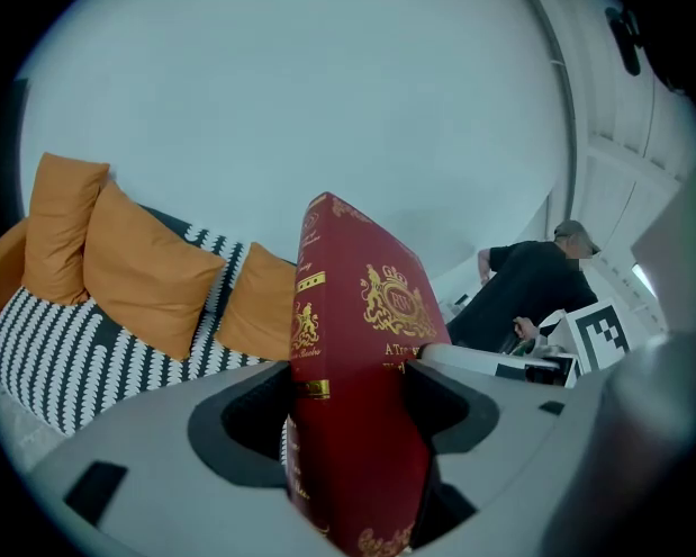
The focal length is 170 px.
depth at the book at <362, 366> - 81 mm
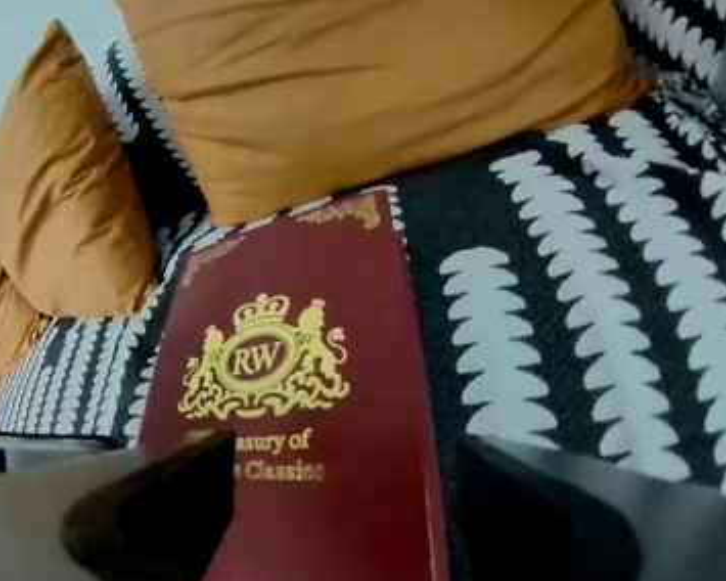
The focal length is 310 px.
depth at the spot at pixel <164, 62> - 229 mm
